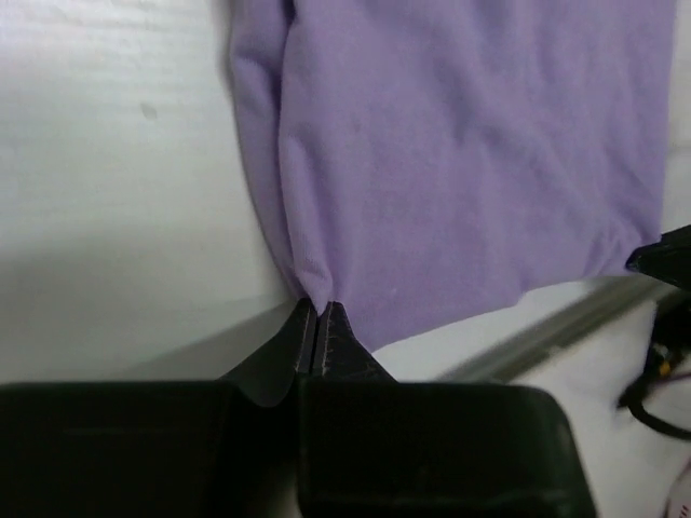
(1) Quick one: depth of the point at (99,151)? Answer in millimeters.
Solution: Approximately 105 mm.
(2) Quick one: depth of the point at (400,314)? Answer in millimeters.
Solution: Approximately 174 mm.
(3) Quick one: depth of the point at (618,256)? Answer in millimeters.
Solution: Approximately 261 mm.
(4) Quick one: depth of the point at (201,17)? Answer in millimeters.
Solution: Approximately 111 mm.
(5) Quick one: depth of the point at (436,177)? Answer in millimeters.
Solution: Approximately 168 mm.
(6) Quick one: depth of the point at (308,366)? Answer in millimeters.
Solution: Approximately 89 mm.
